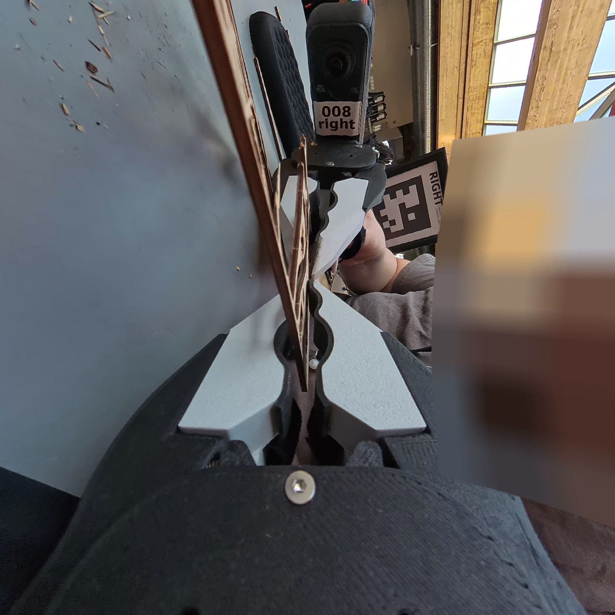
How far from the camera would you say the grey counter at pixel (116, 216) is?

0.09 m

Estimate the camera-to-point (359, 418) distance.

0.07 m

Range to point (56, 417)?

0.07 m

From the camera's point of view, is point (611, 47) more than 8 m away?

no

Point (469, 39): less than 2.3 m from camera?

no

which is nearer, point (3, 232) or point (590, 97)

point (3, 232)

